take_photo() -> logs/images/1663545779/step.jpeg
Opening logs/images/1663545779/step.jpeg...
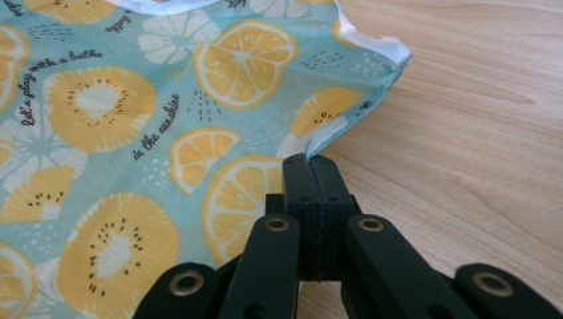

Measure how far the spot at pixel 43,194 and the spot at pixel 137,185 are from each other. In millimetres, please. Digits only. 52
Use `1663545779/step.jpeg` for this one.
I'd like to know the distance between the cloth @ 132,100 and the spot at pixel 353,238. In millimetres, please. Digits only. 160
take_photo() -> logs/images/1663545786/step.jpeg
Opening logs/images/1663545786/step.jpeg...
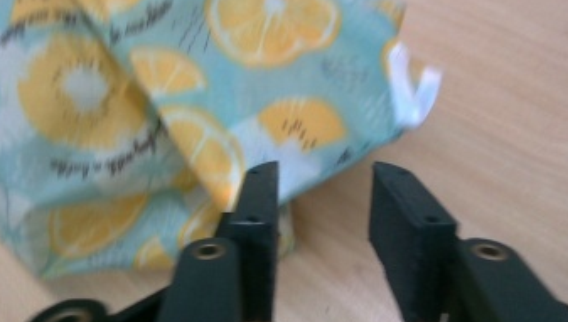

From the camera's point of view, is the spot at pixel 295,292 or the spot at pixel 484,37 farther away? spot at pixel 484,37
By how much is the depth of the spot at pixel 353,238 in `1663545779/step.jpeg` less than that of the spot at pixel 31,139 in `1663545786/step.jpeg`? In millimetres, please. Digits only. 86
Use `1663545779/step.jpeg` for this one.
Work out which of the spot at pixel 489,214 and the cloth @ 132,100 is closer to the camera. spot at pixel 489,214
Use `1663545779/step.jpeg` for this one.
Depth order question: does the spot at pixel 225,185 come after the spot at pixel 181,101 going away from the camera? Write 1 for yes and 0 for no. 0
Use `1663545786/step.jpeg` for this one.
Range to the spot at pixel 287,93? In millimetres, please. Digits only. 152
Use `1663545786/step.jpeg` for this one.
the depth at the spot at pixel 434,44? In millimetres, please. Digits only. 251
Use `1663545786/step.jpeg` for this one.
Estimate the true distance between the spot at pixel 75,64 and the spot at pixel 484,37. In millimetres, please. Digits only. 250
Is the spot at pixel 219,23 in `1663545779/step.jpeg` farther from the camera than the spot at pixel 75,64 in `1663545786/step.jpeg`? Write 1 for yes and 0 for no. 1
